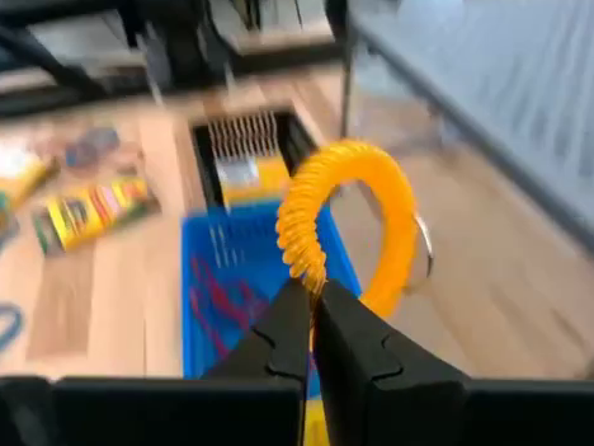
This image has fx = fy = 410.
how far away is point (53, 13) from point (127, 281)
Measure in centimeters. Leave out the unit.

71.4

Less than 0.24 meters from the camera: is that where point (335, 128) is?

No.

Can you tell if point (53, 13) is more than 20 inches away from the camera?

Yes.

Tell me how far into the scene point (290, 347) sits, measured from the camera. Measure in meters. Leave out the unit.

0.068

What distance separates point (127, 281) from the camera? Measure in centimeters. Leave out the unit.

34.3

